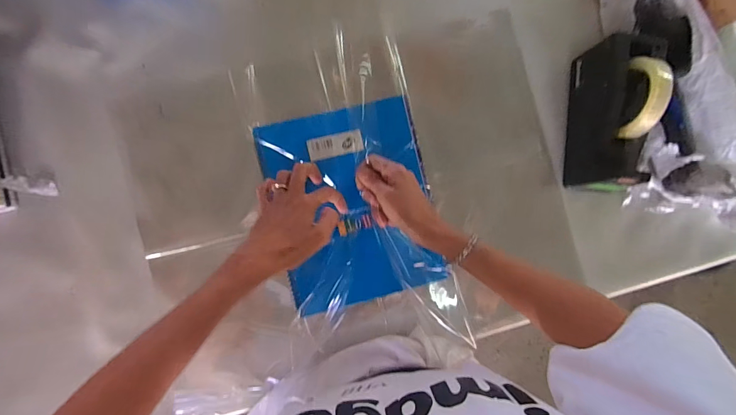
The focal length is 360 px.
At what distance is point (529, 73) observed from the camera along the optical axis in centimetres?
54.7

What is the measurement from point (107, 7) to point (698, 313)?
1892 millimetres

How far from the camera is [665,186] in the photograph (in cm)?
54.6

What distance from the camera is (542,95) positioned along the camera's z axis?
1.789 feet

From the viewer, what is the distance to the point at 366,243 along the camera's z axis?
47.0cm

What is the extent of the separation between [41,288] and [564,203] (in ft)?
2.441

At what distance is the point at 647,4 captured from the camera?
516 mm

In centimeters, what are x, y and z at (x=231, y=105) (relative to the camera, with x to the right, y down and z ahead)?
(-19.1, -14.3, 50.3)

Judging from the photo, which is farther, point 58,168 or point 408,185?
point 58,168

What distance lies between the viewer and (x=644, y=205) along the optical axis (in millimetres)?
551

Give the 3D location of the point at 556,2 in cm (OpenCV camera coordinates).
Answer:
(28.5, -31.1, 54.6)

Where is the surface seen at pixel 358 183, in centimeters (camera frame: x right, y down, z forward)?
(-1.2, -3.0, 45.8)

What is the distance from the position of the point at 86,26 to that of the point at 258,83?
236 millimetres

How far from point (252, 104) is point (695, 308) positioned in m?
1.608

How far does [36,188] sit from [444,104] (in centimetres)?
57.1

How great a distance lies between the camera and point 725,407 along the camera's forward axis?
0.726ft

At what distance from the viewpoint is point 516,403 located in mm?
262

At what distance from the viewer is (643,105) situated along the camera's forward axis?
0.445 meters

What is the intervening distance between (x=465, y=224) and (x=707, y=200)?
1.184 feet

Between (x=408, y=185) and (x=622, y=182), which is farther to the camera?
(x=622, y=182)

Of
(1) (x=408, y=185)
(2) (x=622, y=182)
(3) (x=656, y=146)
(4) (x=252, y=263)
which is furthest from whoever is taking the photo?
(3) (x=656, y=146)

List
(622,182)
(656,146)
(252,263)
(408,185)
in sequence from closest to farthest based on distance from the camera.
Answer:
1. (252,263)
2. (408,185)
3. (622,182)
4. (656,146)
